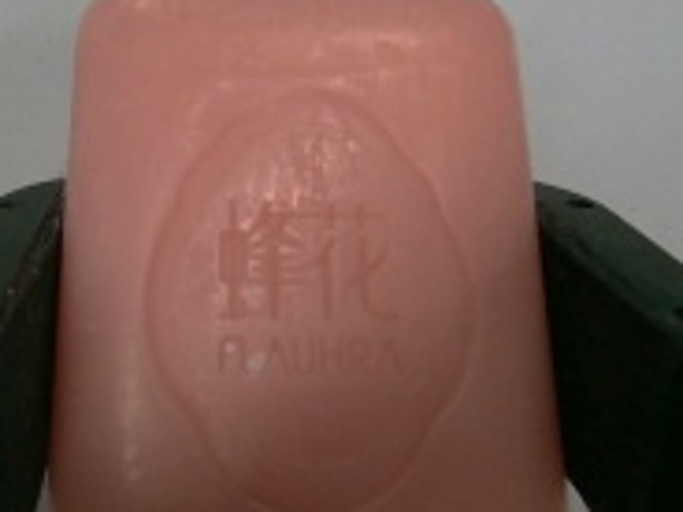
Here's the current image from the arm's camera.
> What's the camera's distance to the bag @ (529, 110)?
no bag in view
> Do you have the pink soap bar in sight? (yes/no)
yes
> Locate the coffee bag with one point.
not in view
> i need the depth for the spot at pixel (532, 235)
8.6 cm
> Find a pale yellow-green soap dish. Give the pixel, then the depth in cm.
no pale yellow-green soap dish in this image
